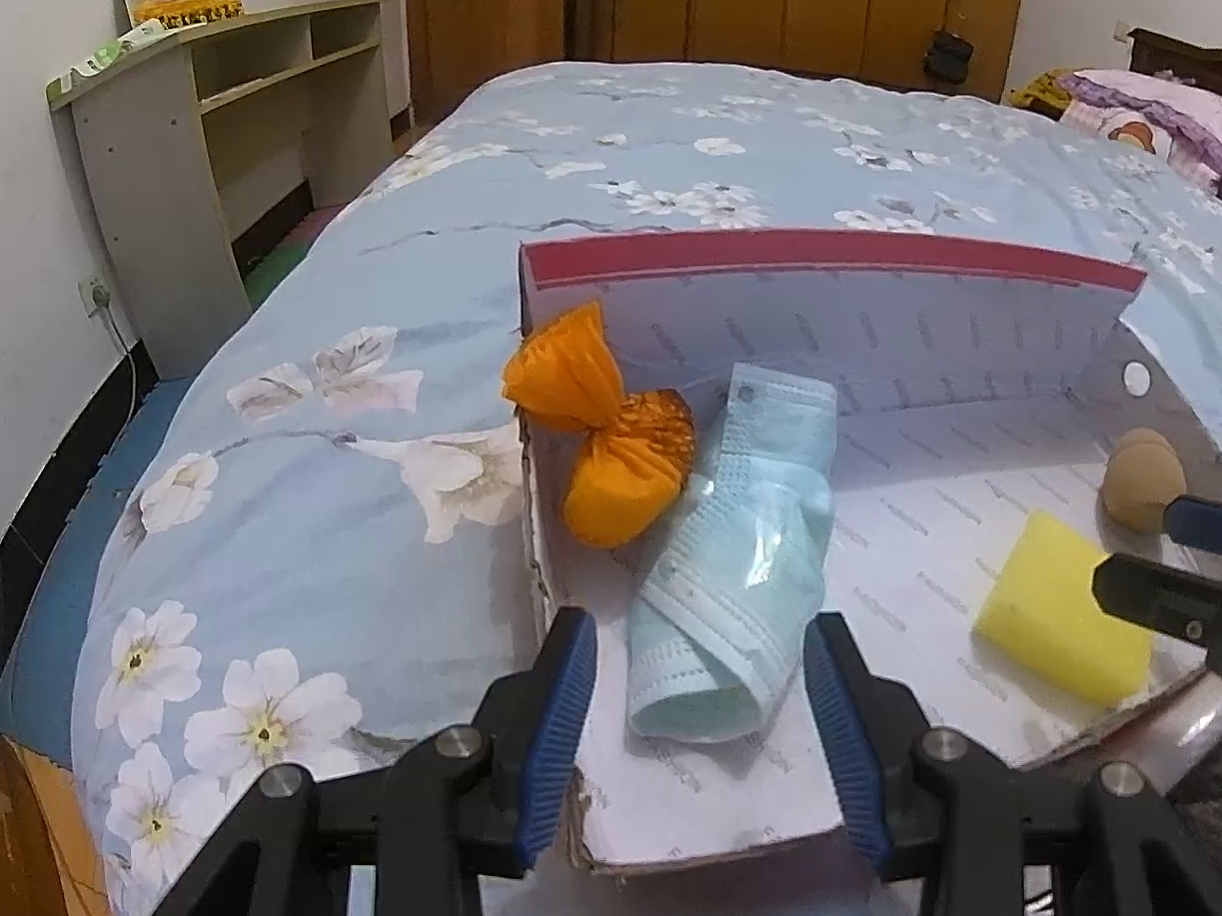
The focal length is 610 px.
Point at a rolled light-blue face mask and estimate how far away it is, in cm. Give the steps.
Position in the image: (741, 566)
Edge pixels: (661, 536), (824, 591)
Size in pixels = √((824 - 661)² + (591 - 536)²) = 172 px
Physical size ≈ 5.3 cm
Depth = focal length × physical size / size in pixels = 610 × 5.3 / 172 = 18.8 cm
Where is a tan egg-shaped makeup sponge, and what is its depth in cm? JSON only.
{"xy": [1143, 478], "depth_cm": 20.7}
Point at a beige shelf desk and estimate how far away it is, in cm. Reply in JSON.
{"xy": [222, 117], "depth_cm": 104.9}
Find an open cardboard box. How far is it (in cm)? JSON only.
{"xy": [921, 327], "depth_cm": 23.2}
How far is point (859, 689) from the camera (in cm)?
9.0
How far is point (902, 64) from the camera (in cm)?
231.3
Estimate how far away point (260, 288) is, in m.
1.384
